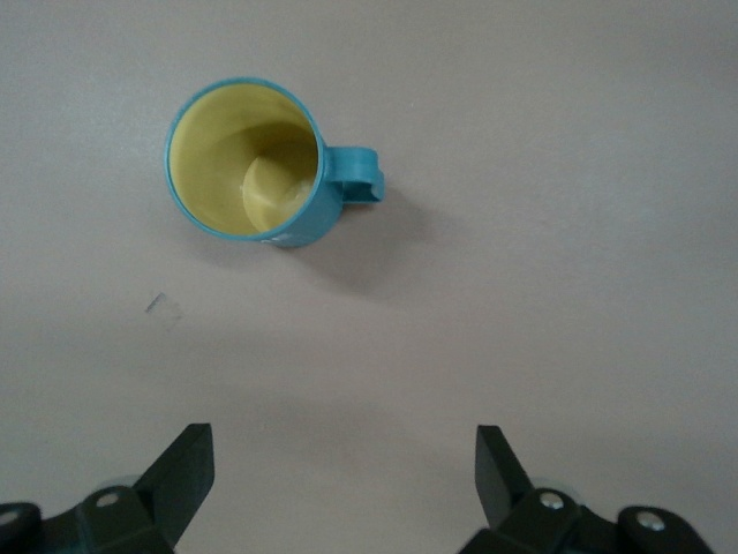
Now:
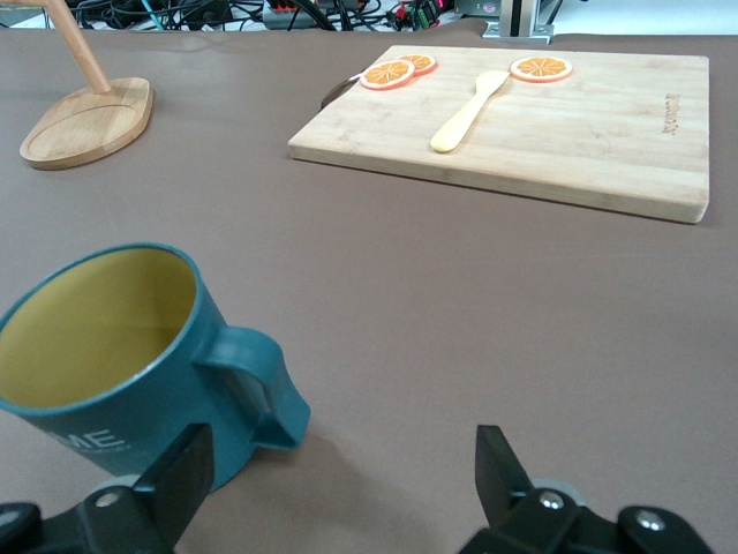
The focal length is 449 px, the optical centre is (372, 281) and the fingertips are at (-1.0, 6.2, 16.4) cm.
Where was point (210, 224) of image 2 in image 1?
out of view
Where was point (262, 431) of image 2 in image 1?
[349, 194]
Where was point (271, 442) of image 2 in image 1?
[357, 200]
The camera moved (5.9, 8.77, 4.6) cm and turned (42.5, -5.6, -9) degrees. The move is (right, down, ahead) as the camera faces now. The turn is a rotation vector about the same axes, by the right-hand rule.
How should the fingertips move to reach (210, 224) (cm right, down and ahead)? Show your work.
Match in image 1: out of view, so can't triangulate
Depth by eye ≈ 36.4 cm
Right of the camera = (x - centre x) · depth / focal length = (210 - 372) · 36.4 / 449 = -13.1 cm
Down from the camera = (y - centre y) · depth / focal length = (224 - 281) · 36.4 / 449 = -4.6 cm
From the fingertips = (right, down, depth) - fingertips = (-13.1, -4.6, 36.4) - (-1.0, 6.2, 16.4) = (-12.1, -10.8, 20.0) cm
Between the fingers? no
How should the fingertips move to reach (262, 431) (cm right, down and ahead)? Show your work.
Match in image 1: (349, 194)
Lens distortion: small
Without the rotation = (349, 194) rotated by (-42.5, 5.6, 9) degrees = (381, 556)
Disparity in y = 556 - 431 = 125 px
Pixels from centre = 556 - 281 = 275 px
Depth = (focal length · move down - pixels from centre · move ahead) / disparity = (449 · 8.77 - 275 · 4.6) / 125 = (3937.73 - 1265) / 125 = 2672.73 / 125 = 21.4 cm
Right of the camera = (x - centre x) · depth / focal length = (262 - 372) · 21.4 / 449 = -5.2 cm
Down from the camera = (y - centre y) · depth / focal length = (431 - 281) · 21.4 / 449 = 7.1 cm
From the fingertips = (right, down, depth) - fingertips = (-5.2, 7.1, 21.4) - (-1.0, 6.2, 16.4) = (-4.2, 0.9, 5.0) cm
Between the fingers? no
